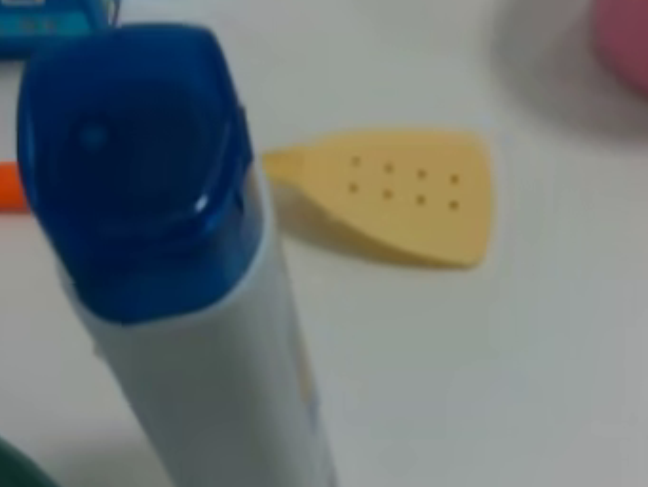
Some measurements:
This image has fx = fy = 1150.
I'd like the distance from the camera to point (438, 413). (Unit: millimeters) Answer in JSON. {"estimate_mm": 315}
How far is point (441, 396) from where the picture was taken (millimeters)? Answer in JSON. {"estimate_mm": 319}
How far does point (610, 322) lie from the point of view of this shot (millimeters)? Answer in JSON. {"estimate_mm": 327}
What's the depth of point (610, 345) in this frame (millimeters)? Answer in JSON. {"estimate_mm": 323}
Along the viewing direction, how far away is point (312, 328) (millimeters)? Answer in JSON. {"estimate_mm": 337}
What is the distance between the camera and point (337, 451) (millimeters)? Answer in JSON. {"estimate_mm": 312}
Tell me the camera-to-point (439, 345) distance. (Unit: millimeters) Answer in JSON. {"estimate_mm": 328}
